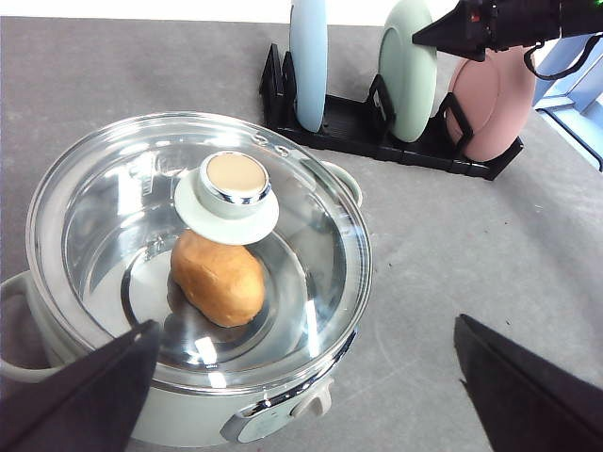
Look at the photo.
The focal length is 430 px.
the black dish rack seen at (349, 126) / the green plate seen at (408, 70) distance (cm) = 15.6
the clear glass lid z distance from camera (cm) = 34.3
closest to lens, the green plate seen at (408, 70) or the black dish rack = green plate
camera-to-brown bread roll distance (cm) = 33.5
